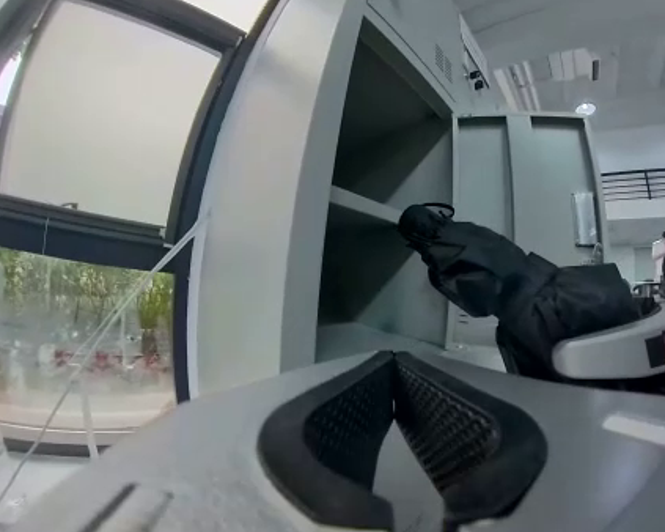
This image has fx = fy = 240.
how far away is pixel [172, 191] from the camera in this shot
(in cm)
71.4 centimetres

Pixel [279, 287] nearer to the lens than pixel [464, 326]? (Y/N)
Y

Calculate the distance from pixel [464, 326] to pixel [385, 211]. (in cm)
22.3 centimetres

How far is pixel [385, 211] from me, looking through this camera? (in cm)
32.5 centimetres

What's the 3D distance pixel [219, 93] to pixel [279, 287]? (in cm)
90.1 centimetres

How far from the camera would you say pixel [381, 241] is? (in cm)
48.8 centimetres

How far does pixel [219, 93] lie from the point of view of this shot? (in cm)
71.5 centimetres

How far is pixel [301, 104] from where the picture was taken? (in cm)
19.4 centimetres

